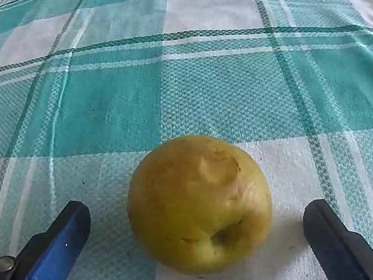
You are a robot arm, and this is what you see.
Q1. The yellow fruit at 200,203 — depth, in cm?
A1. Estimated at 7.6 centimetres.

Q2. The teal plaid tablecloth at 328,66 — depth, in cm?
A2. Estimated at 16.9 centimetres.

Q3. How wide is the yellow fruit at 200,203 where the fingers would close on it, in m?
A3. Something like 0.046 metres.

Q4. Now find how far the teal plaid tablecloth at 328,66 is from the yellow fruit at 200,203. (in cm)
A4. ~14.0 centimetres

